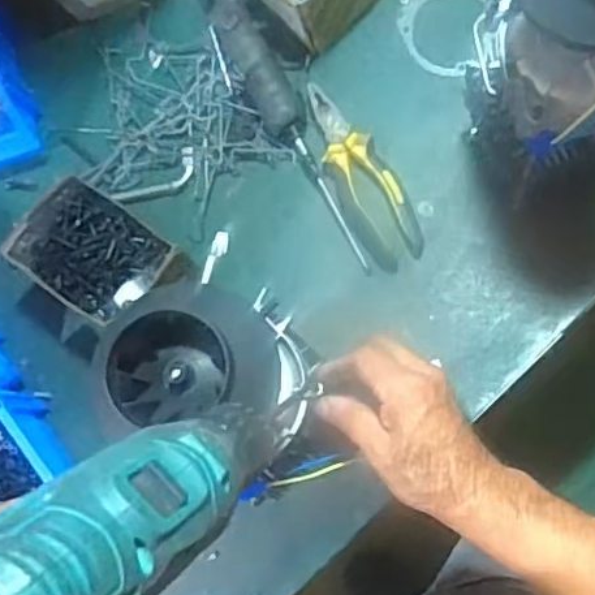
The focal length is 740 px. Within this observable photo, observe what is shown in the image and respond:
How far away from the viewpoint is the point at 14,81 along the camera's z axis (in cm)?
80.1

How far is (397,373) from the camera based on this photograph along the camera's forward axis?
474 millimetres

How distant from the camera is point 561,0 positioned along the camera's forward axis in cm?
43.4

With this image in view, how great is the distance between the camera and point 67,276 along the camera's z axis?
29.60 inches

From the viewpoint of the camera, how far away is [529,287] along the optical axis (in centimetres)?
70.8

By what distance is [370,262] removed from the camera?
747mm

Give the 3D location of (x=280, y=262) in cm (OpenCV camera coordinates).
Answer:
(-1.3, -3.4, 77.4)

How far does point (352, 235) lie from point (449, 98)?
0.171m

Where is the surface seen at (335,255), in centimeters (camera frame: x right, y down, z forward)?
(4.2, -4.1, 76.0)

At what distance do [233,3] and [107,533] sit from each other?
685 millimetres

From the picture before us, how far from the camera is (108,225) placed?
28.90 inches

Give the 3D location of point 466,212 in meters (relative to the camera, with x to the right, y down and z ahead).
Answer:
(0.173, -0.084, 0.737)

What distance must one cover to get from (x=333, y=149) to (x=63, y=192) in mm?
258

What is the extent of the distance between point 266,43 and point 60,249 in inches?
11.14

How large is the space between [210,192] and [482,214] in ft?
0.916

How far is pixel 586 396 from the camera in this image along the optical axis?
1.341 metres

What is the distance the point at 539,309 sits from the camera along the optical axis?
70.6 cm

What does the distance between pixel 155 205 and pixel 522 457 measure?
2.903 ft
